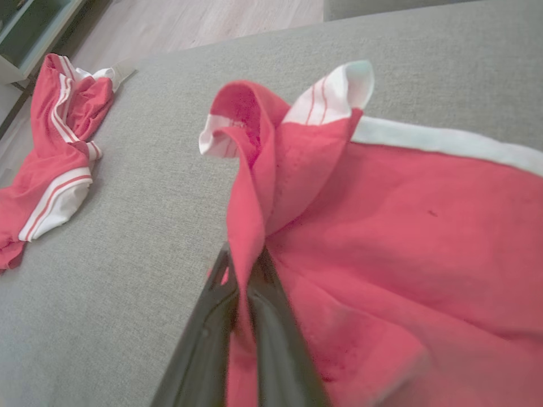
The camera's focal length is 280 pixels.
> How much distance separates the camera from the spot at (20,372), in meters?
about 0.241 m
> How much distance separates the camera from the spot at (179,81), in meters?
about 0.327 m
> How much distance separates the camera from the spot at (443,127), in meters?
about 0.173 m
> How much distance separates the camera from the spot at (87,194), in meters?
about 0.293 m
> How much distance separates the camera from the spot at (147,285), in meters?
about 0.204 m
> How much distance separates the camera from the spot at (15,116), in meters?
about 1.690 m
